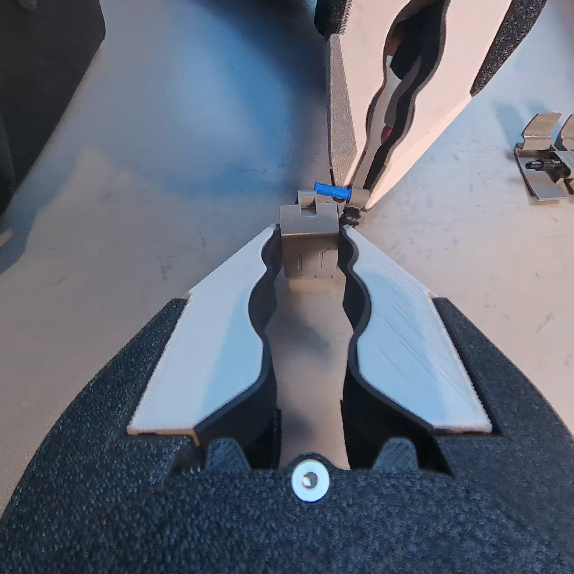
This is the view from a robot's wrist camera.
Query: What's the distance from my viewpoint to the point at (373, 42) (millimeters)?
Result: roughly 122mm
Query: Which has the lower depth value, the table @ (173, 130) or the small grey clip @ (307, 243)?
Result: the small grey clip
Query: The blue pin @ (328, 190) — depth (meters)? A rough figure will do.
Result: roughly 0.14m
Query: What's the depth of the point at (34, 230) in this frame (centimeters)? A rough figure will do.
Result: roughly 16cm
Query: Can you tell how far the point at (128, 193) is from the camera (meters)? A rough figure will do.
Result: roughly 0.17m
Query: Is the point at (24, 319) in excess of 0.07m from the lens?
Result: yes
